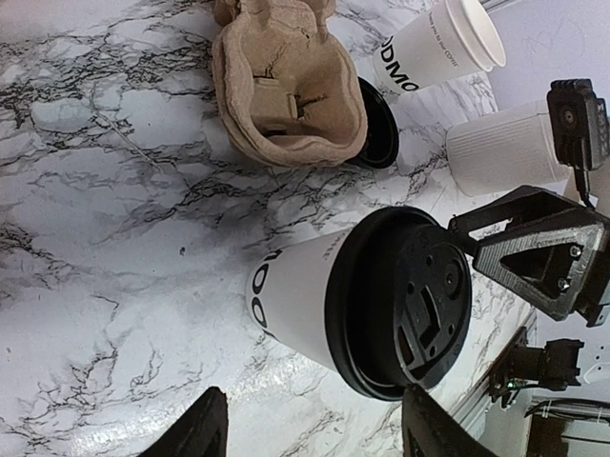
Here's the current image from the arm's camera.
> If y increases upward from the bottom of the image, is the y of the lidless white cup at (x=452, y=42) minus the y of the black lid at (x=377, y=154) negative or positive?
positive
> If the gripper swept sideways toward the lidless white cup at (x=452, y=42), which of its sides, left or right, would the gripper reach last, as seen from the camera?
right
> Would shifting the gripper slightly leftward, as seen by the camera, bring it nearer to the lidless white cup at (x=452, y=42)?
no
